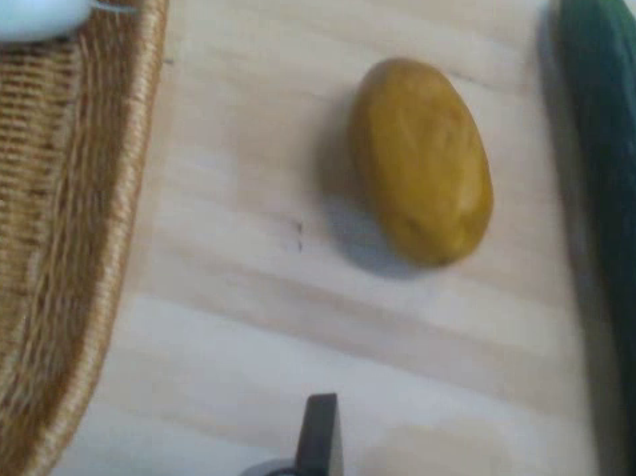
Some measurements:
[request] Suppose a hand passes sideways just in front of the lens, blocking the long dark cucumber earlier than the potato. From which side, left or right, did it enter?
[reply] Right
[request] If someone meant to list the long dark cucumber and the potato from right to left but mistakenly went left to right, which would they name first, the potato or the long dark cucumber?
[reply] The potato
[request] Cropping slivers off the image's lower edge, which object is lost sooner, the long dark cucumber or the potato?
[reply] The long dark cucumber
